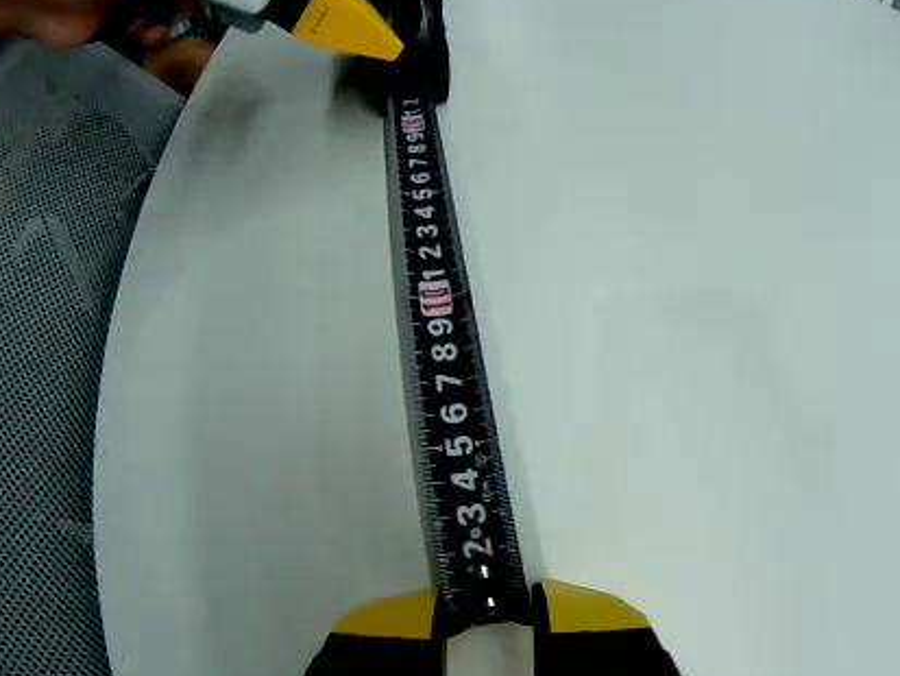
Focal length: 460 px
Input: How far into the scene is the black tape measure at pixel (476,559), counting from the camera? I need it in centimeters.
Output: 11.6
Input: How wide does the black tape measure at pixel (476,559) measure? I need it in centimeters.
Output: 2.3
